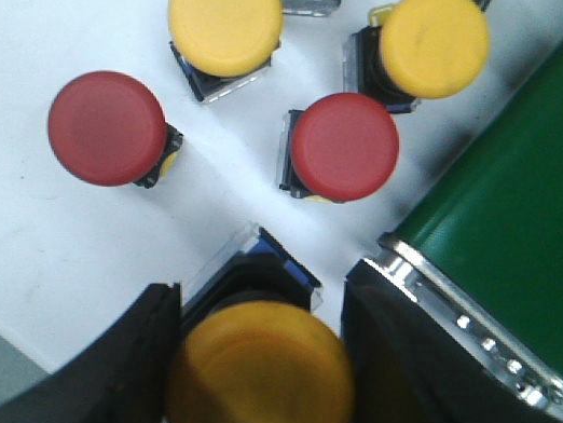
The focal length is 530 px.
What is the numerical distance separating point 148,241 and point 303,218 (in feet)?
0.251

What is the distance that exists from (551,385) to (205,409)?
6.43 inches

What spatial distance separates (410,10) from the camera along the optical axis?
18.6 cm

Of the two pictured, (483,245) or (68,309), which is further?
(68,309)

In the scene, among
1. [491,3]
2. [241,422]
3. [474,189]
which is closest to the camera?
[241,422]

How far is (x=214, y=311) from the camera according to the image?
135mm

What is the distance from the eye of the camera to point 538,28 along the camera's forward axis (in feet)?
0.883

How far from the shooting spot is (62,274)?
0.249 metres

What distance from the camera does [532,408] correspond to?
0.243 feet

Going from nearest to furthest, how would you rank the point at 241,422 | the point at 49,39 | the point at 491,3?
the point at 241,422, the point at 49,39, the point at 491,3

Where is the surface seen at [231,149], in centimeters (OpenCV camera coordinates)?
(-2.4, -3.0, 25.6)

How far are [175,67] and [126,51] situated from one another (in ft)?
0.077

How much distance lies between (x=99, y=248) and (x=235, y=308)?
163 mm

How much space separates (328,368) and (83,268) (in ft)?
0.590

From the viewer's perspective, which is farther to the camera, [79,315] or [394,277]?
[79,315]

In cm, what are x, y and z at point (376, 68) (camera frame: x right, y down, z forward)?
(3.9, -5.8, 21.5)

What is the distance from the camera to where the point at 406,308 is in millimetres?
114

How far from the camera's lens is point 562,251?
0.205m

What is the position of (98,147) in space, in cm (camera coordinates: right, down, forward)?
(-6.1, -2.2, 17.6)

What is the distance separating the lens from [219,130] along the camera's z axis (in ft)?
0.834

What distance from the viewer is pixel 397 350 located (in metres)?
0.093

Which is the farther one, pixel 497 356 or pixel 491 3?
pixel 491 3

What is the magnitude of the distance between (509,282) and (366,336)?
116 millimetres
